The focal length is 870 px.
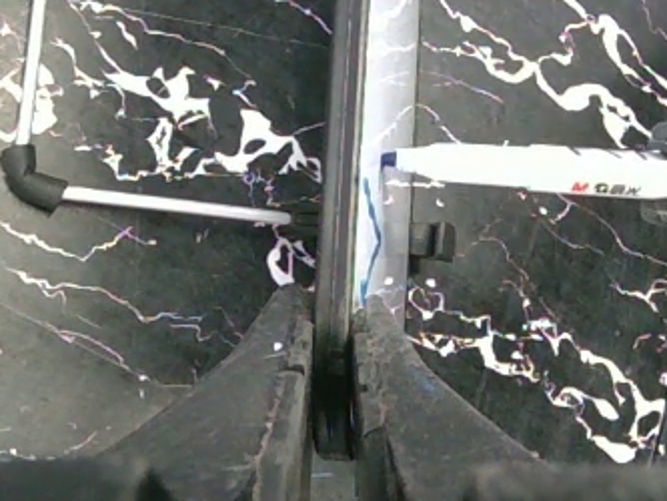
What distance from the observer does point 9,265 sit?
0.289m

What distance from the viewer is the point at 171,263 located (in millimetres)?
315

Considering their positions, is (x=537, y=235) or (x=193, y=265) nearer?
(x=193, y=265)

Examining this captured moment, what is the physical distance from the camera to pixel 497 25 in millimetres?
403

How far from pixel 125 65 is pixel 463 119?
15.2 cm

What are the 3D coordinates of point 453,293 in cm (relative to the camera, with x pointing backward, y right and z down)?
(-37.1, 5.2, 1.8)

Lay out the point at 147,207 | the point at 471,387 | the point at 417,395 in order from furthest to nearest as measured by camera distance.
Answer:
the point at 471,387, the point at 147,207, the point at 417,395

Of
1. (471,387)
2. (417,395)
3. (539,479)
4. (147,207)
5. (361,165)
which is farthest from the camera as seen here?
(471,387)

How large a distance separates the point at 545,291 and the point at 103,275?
200mm

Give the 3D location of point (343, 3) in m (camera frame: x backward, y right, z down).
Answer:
(-0.133, 0.002, -0.039)

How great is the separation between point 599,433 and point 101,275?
237 millimetres

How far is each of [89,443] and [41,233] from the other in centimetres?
7.2

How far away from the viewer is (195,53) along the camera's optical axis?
0.330m

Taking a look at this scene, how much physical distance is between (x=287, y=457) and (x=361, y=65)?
0.219 feet

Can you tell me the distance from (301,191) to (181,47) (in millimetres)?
72

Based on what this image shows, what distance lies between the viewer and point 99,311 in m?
0.301

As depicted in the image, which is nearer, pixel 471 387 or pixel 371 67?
pixel 371 67

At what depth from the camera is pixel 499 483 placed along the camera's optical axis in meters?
0.033

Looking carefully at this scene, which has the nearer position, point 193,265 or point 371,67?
point 371,67

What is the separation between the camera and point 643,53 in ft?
1.470

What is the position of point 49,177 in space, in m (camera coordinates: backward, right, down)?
(-0.296, -0.097, -0.025)

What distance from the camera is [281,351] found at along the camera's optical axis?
110 millimetres

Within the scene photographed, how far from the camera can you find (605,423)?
0.401m
